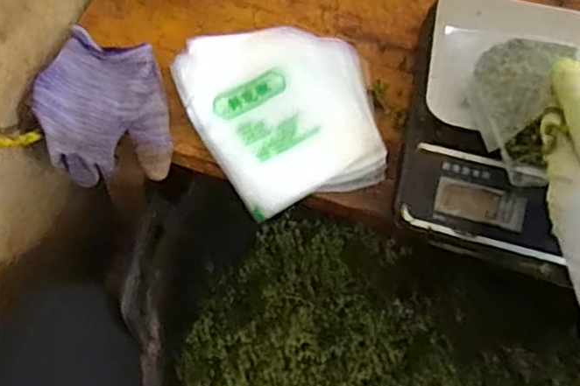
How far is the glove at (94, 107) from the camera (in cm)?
54.0
